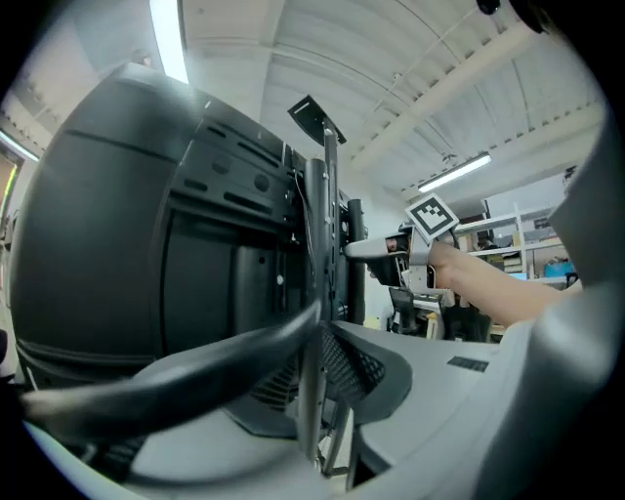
Say how much deeper the point at (351, 226) sits than the stand post seen at (315, 292). Use cm. Answer in JSON.
Answer:
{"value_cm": 20.2}
Say how much deeper the point at (349, 187) sits than the point at (182, 284). Use cm. Answer in JSON.
Answer:
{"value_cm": 204.4}
Say how much deeper the point at (369, 292) sits than the point at (210, 309). Use cm. Answer in JSON.
Answer:
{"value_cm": 193.2}
Say how much deeper the point at (366, 188) sits than the point at (287, 286). Use cm. Answer in JSON.
Answer:
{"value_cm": 213.5}
